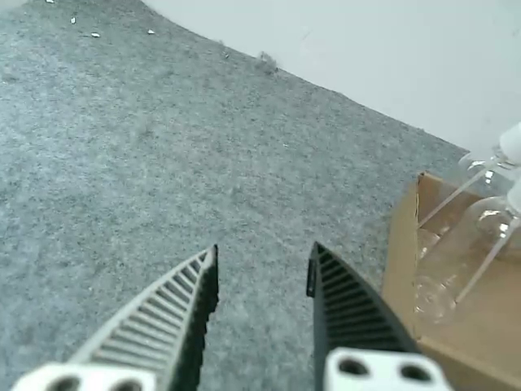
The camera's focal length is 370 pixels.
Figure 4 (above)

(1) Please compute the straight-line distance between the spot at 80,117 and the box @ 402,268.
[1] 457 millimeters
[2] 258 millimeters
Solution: [2] 258 millimeters
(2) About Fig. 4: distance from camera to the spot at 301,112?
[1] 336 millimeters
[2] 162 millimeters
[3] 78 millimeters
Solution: [1] 336 millimeters
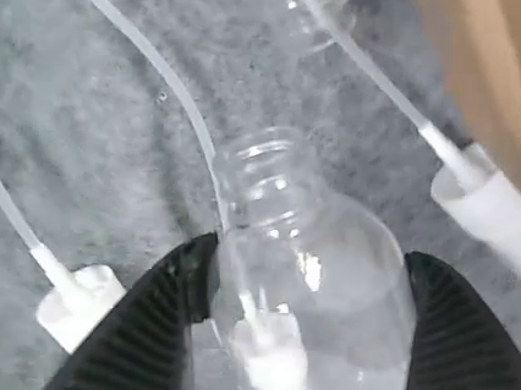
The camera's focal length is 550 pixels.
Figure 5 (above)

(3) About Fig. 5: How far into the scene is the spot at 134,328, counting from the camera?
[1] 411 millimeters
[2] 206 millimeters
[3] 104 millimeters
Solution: [3] 104 millimeters
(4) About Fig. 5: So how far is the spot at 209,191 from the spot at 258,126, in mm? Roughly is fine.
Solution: 25 millimeters
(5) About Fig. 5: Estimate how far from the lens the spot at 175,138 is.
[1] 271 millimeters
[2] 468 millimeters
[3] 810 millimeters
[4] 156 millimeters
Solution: [4] 156 millimeters
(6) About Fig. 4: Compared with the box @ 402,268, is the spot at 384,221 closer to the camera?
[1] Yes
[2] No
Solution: [2] No
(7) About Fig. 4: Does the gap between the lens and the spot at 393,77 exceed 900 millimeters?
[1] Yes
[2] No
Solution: [2] No
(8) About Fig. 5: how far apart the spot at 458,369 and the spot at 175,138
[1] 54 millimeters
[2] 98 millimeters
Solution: [2] 98 millimeters
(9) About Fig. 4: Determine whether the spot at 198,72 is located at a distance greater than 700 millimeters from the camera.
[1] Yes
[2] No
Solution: [2] No
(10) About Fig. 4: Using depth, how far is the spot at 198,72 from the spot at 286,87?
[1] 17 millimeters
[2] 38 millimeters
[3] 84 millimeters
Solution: [3] 84 millimeters
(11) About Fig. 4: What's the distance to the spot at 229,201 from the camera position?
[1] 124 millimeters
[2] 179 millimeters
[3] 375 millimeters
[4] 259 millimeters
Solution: [4] 259 millimeters
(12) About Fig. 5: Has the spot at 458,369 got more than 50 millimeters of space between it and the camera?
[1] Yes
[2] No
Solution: [1] Yes
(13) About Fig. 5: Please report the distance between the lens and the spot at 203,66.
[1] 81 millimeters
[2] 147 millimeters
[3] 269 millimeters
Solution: [2] 147 millimeters
